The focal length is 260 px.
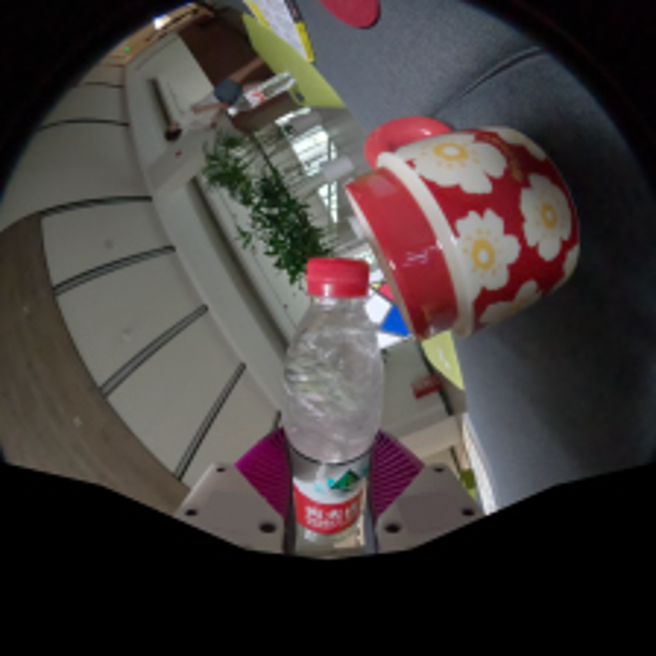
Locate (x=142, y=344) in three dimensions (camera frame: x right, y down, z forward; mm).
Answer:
(-2237, 203, 2464)

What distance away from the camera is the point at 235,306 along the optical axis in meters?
4.78

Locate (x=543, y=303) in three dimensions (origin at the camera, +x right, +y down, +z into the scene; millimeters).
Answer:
(146, -16, 126)

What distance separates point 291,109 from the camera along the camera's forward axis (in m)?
3.04

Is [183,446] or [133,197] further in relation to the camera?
[133,197]

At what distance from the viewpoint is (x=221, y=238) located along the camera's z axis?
213.41 inches

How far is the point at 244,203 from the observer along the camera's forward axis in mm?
3292

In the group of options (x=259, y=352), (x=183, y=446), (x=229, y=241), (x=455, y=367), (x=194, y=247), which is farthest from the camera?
(x=229, y=241)

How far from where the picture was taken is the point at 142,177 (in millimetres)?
2989

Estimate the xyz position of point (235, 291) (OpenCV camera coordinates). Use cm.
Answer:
(-190.2, -73.5, 499.3)

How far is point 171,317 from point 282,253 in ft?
6.12

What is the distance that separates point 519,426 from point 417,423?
4.89 metres

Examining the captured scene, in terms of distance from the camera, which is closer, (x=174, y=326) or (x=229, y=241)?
(x=174, y=326)

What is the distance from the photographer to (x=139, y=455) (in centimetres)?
161.2

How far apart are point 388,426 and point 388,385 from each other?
53.16 inches

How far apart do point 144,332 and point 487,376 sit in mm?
3374

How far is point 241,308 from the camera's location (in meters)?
4.98

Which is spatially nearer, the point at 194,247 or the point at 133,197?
the point at 133,197

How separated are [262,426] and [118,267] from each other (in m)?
3.40

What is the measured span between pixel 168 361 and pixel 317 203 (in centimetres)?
535.1

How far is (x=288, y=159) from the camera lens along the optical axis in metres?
5.63

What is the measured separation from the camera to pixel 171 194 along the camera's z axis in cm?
375.3

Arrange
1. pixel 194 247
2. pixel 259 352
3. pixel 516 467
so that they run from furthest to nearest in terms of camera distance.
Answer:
1. pixel 259 352
2. pixel 194 247
3. pixel 516 467
